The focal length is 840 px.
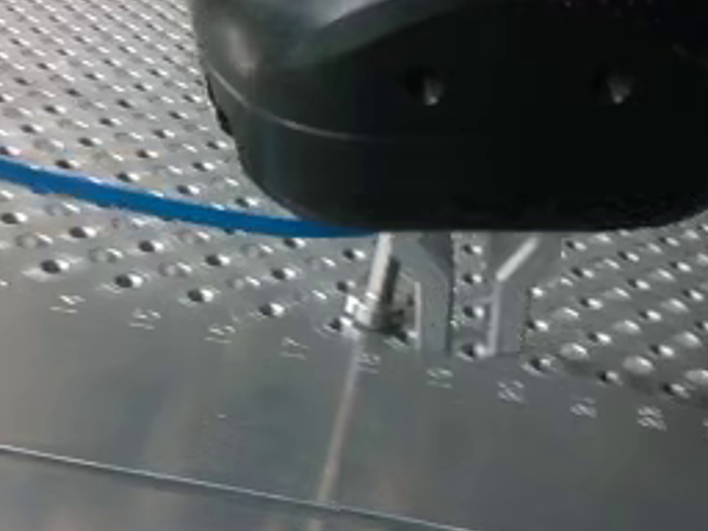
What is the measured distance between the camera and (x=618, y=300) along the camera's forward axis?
0.28 meters

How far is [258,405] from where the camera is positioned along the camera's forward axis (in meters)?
0.20

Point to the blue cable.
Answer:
[17,175]

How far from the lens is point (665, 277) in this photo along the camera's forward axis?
30.0cm

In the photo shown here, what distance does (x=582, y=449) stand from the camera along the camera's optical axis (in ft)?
0.69

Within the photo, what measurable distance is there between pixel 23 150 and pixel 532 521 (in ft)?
0.68

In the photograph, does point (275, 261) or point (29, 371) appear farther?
point (275, 261)

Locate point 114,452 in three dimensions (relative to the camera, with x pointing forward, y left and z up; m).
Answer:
(0.183, 0.051, -0.040)

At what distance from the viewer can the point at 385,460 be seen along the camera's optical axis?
0.637 feet

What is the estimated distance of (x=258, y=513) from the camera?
0.574 feet

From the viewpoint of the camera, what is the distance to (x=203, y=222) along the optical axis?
0.883ft

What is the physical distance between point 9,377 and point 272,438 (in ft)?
0.20

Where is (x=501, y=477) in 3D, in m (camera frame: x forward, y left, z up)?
(0.196, -0.035, -0.050)

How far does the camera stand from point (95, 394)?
0.646ft

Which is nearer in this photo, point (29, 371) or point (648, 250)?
point (29, 371)

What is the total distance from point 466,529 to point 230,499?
0.167ft

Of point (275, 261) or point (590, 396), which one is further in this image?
point (275, 261)

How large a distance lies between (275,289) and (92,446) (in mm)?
79
